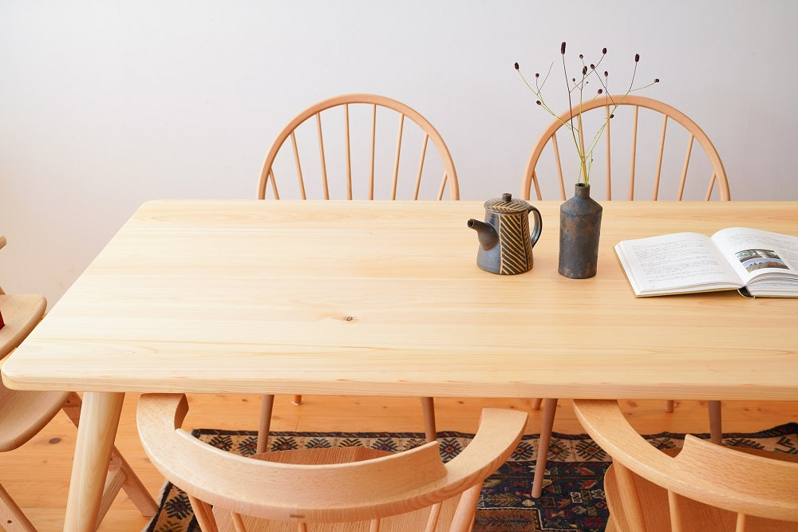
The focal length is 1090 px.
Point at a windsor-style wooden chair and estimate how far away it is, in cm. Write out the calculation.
Location: (633, 187)
Endpoints: (537, 494), (639, 98)
Size in the image = sqrt((639 - 537)**2 + (494 - 98)**2) = 409 px
Real size ~ 89.8 cm
Depth = focal length * real size / size in the image = 1090 * 89.8 / 409 = 239.3 cm
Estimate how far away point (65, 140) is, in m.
2.977
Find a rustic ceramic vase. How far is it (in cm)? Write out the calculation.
Location: (579, 234)
Endpoints: (576, 278), (582, 184)
Size in the image = sqrt((582 - 576)**2 + (278 - 184)**2) = 94 px
Real size ~ 15.8 cm
Depth = focal length * real size / size in the image = 1090 * 15.8 / 94 = 183.2 cm
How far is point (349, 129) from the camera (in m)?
2.918
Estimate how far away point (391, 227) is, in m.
2.099
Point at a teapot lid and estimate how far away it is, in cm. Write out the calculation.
Location: (507, 204)
Endpoints: (485, 204), (531, 205)
Size in the image = sqrt((531 - 485)**2 + (205 - 204)**2) = 46 px
Real size ~ 7.7 cm
Depth = focal length * real size / size in the image = 1090 * 7.7 / 46 = 182.5 cm
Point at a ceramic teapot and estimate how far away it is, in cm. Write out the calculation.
Location: (507, 235)
Endpoints: (502, 274), (511, 195)
Size in the image = sqrt((511 - 502)**2 + (274 - 195)**2) = 80 px
Real size ~ 13.5 cm
Depth = focal length * real size / size in the image = 1090 * 13.5 / 80 = 183.9 cm
